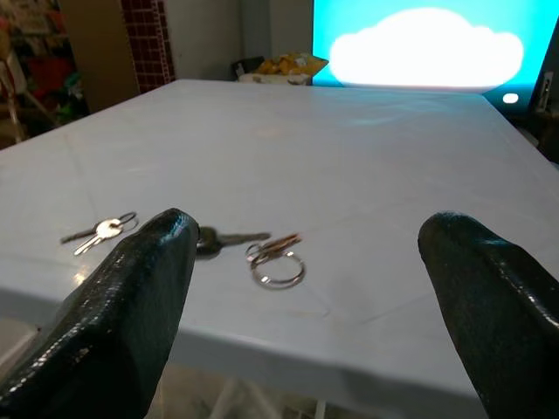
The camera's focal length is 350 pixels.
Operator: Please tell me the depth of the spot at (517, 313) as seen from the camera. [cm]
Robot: 6.3 cm
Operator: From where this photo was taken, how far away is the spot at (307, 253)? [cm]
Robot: 30.4 cm
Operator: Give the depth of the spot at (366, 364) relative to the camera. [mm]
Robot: 210 mm
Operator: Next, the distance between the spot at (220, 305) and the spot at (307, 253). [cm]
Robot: 8.8 cm
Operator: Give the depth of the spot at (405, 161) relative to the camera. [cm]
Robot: 47.5 cm
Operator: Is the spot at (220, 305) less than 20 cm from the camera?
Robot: no
